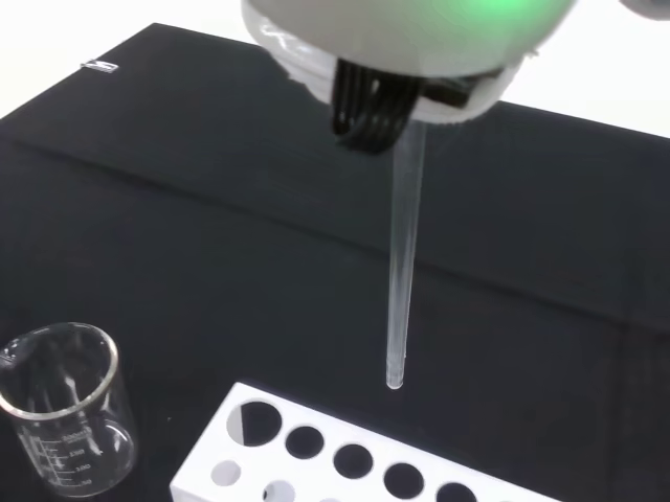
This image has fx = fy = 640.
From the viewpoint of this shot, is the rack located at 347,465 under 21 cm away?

no

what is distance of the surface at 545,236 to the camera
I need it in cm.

63.7 cm

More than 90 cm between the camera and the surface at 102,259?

no

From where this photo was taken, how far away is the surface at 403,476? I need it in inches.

15.9 in

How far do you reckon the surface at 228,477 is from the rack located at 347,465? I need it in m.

0.068 m

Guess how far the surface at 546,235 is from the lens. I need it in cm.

63.8 cm

